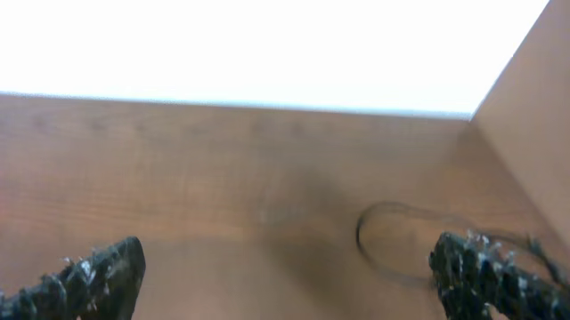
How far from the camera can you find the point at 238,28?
561 millimetres

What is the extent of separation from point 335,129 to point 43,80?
650 millimetres

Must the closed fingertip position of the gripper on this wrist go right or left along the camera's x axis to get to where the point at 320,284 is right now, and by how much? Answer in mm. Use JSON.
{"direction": "right", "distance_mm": 55}

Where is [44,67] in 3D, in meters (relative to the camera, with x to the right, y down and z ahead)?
(-0.498, -0.193, 0.600)

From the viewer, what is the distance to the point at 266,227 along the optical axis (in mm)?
476

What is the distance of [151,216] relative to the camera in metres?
0.47

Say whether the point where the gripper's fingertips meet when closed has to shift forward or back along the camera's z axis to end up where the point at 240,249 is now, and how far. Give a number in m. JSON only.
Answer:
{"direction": "forward", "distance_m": 0.352}

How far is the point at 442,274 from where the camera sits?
8.5 centimetres

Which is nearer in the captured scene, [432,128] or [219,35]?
[219,35]

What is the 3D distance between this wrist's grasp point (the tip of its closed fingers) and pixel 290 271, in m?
0.36

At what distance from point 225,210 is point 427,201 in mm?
371

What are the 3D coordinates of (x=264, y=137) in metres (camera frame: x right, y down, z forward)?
(-0.037, -0.046, 0.623)

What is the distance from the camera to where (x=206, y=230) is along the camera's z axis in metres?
0.46

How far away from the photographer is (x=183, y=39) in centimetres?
57.1

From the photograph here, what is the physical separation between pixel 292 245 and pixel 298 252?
14 mm

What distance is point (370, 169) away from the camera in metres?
0.58

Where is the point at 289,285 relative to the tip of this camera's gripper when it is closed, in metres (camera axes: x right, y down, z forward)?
(0.011, 0.148, 0.319)

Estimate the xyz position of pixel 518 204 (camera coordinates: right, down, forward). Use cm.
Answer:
(45.7, 8.8, 55.3)

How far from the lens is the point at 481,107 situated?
709mm

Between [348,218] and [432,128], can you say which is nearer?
[348,218]

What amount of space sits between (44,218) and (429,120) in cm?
81.4

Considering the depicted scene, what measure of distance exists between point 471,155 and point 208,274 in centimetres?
60.1

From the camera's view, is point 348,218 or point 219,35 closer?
point 348,218

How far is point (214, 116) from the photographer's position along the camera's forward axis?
657mm

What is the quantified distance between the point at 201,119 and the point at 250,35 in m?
0.21

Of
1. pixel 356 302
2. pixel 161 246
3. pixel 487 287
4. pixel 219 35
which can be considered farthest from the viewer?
pixel 219 35

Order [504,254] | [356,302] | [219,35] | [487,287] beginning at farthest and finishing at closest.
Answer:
1. [219,35]
2. [504,254]
3. [356,302]
4. [487,287]
